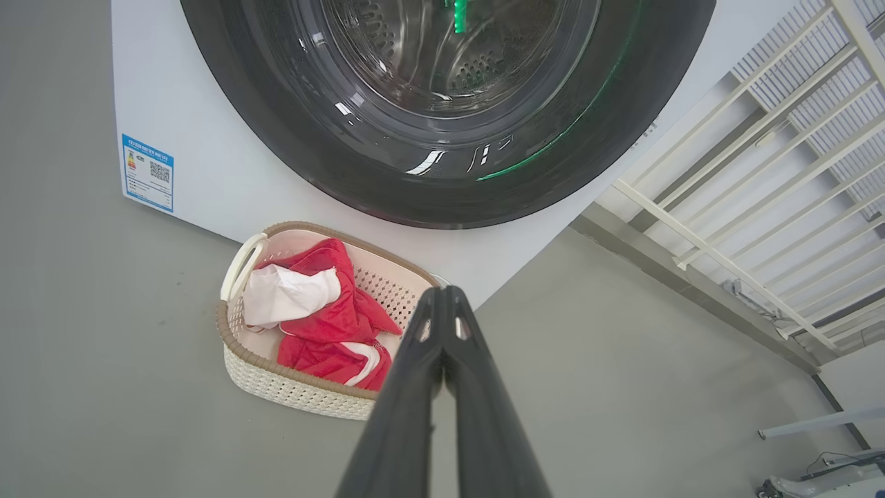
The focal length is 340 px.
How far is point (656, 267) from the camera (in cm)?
164.3
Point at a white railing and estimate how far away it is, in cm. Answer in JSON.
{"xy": [794, 272], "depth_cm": 174.5}
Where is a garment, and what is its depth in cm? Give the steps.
Position in the image: (351, 320)
Endpoints: (280, 326), (384, 309)
Apparent size = √((384 - 280)² + (326 - 309)²) = 105 px
Real size ≈ 15.9 cm
Distance from the camera = focal length · real size / apparent size = 340 · 15.9 / 105 = 51.5 cm
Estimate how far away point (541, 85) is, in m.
0.38
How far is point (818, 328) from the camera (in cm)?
197.5
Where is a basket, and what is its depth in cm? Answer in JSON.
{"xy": [388, 277], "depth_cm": 57.9}
